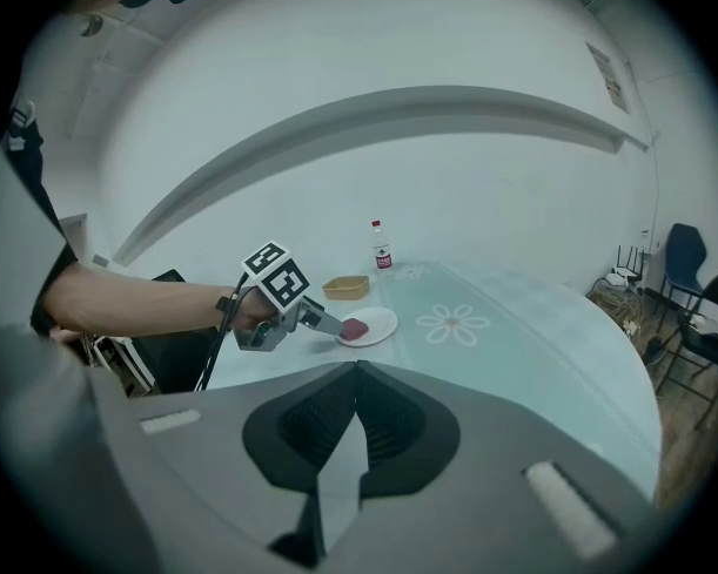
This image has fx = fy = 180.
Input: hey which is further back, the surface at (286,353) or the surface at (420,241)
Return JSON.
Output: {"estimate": "surface at (420,241)"}
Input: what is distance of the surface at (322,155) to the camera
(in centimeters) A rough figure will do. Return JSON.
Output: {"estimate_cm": 68}
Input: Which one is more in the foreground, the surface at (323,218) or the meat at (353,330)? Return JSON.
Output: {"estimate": "meat at (353,330)"}
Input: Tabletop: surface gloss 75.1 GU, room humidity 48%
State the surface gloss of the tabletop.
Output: The tabletop's surface gloss is 75.1 GU.
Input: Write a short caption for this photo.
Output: Two grippers at work over a dining table
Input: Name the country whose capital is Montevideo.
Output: Uruguay
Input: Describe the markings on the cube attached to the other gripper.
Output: The cube's faces have blocky black and white square patterns, like printed tracking markers.
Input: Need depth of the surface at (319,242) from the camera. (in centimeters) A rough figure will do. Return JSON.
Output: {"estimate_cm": 83}
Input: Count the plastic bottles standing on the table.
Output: Just one
